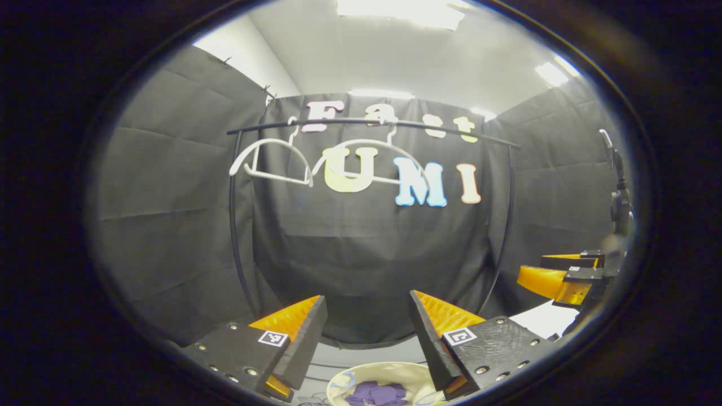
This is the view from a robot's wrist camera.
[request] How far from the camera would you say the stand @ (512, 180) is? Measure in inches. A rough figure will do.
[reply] 17
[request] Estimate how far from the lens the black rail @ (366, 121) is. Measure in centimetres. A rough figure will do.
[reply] 44
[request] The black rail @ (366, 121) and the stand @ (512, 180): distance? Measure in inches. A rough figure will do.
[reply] 20
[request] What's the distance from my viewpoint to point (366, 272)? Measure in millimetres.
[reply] 861
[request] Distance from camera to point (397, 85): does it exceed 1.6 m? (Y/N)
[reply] Y
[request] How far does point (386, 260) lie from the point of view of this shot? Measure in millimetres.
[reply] 872
